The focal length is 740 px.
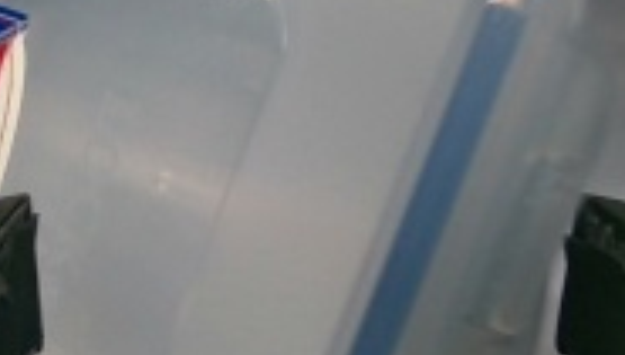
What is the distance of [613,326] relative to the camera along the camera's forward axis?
3.42 inches

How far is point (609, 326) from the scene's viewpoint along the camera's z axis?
0.288ft

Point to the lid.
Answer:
[201, 133]

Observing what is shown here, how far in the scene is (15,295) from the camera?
8.2 centimetres

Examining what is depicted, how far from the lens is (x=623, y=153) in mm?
143

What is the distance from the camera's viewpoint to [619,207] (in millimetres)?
91

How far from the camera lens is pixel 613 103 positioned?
14.2cm

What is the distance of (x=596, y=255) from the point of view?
0.089 m
